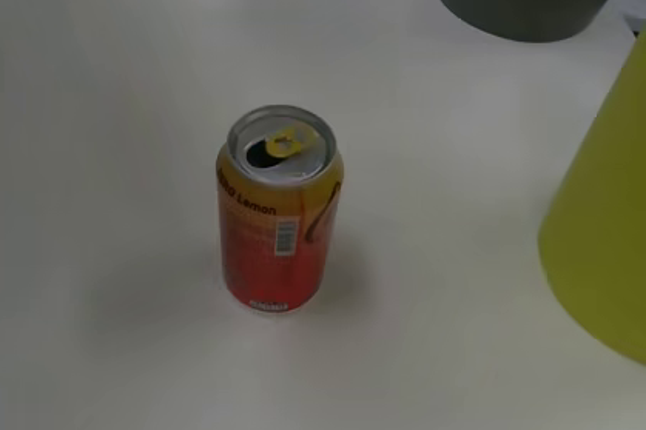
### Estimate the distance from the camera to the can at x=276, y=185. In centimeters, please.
29

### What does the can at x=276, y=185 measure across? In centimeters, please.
6

